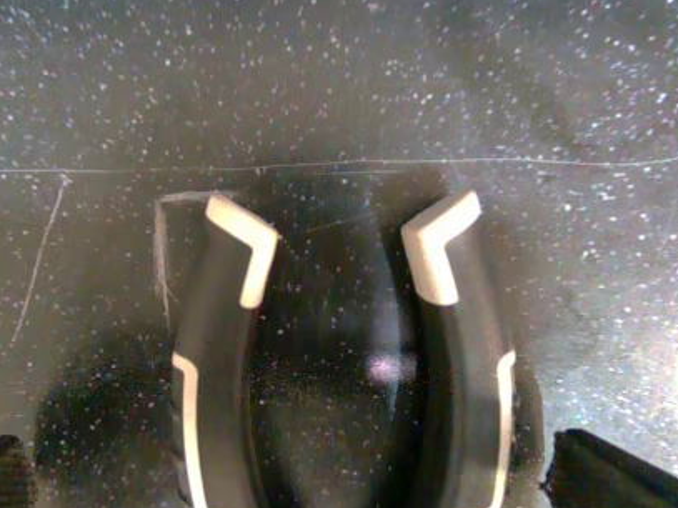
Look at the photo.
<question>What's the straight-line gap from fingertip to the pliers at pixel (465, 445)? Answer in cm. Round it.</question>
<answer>~3 cm</answer>
